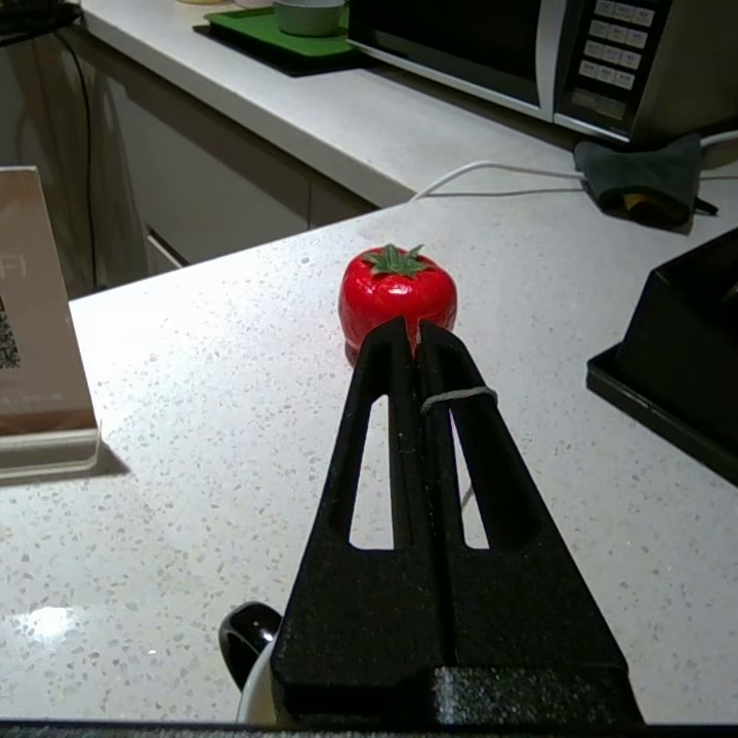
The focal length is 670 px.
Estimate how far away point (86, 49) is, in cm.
124.3
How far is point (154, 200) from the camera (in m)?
1.264
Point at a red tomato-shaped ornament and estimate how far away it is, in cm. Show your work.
Location: (398, 298)
Opposite edges: (337, 312), (455, 286)
Size in the image = sqrt((455 - 337)^2 + (312 - 286)^2) = 121 px
True size: about 7.5 cm
Distance from the camera = focal length * true size / size in the image = 670 * 7.5 / 121 = 41.5 cm
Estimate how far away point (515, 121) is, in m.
0.821
